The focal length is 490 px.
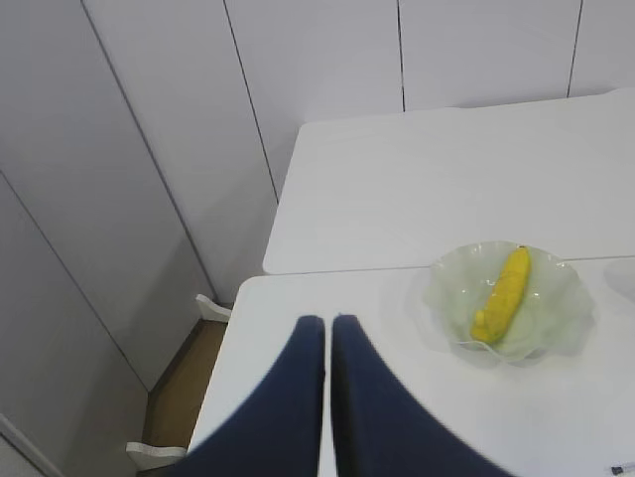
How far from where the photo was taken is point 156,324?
4.943 ft

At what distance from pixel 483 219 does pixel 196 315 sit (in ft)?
3.755

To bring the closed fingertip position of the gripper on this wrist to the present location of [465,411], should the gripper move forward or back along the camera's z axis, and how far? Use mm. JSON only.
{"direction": "forward", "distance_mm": 485}

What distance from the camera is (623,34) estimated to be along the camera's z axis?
1.110 meters

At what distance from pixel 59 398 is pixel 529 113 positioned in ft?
4.192

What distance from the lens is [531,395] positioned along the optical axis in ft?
2.004

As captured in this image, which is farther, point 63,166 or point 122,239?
point 122,239

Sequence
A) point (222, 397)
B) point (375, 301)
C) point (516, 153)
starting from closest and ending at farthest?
point (222, 397) < point (375, 301) < point (516, 153)

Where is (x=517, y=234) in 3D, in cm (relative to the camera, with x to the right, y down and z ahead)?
(34.4, 1.9, 84.7)

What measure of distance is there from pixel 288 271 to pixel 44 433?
68.9 cm

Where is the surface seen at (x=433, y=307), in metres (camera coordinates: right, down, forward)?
(0.166, 0.122, 0.706)

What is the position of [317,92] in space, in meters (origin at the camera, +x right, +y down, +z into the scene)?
(0.000, -0.337, 1.270)

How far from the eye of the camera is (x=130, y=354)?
140.4 cm

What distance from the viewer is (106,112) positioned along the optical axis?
1.271 metres

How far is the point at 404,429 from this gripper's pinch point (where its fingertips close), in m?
0.050

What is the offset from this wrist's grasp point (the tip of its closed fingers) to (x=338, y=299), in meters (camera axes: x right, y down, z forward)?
(0.031, 0.093, 0.669)

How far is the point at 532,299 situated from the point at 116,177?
42.04 inches

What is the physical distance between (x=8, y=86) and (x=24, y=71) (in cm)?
5.4

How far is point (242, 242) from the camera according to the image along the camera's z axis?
64.46 inches

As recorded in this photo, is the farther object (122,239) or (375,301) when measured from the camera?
(122,239)

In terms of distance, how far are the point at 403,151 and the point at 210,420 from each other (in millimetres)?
723

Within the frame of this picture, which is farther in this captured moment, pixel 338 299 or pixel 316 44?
pixel 316 44

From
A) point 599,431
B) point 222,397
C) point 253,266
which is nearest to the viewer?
point 599,431

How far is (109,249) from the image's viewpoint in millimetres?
1307

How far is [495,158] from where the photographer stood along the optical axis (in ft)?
3.416

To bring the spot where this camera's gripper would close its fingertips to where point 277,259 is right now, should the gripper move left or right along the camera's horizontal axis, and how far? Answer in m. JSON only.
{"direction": "left", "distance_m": 0.077}

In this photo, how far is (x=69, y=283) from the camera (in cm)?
118.7
